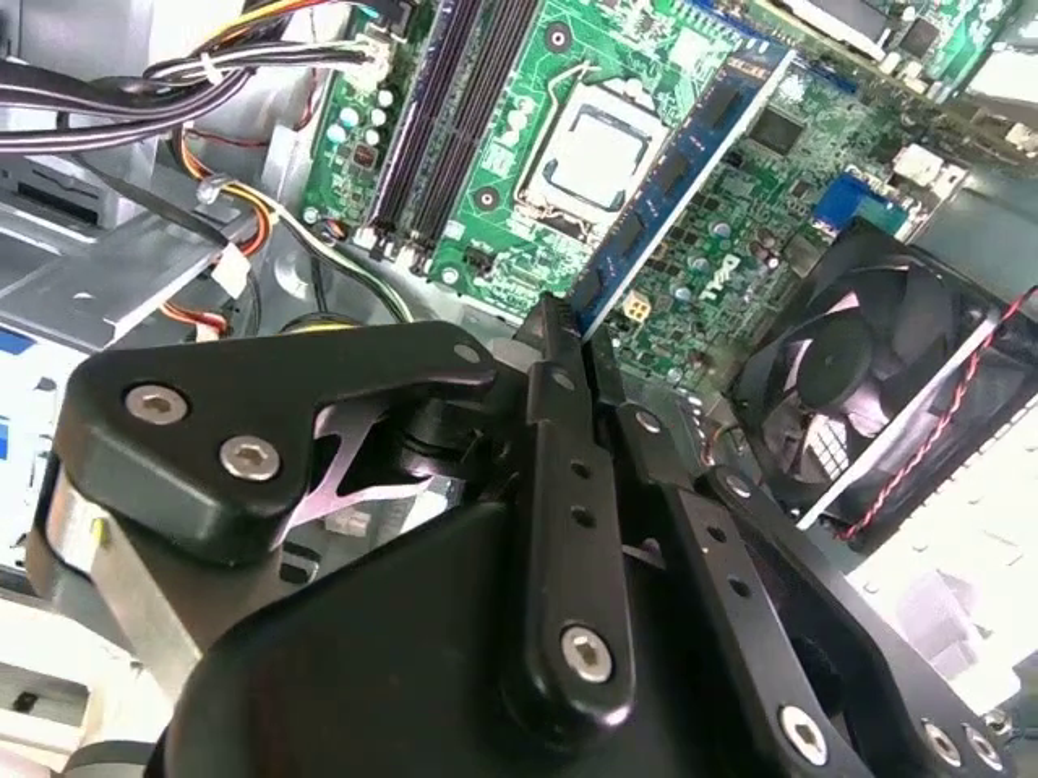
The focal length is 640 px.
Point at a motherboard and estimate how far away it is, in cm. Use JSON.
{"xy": [607, 109], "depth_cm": 27.7}
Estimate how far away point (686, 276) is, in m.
0.32
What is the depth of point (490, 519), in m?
0.09
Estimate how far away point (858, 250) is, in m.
0.24
